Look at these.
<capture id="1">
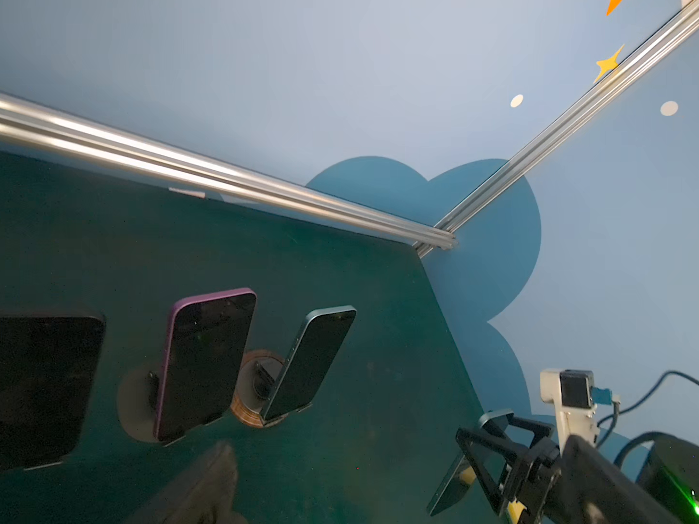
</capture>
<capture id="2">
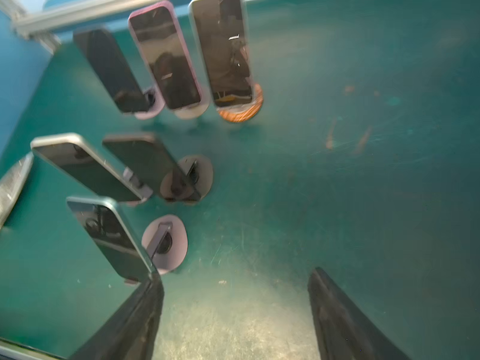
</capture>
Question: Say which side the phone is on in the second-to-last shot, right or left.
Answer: Left.

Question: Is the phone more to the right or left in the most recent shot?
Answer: Left.

